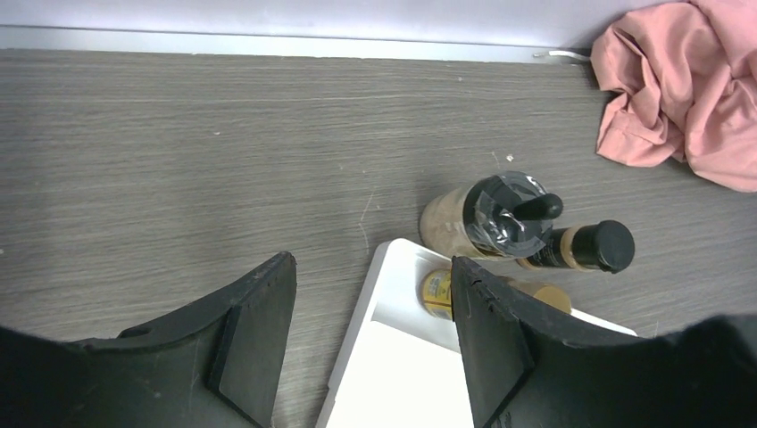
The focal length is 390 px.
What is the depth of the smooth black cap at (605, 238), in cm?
30.2
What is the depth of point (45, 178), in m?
0.289
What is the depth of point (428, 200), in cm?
37.3
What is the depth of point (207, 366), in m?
0.074
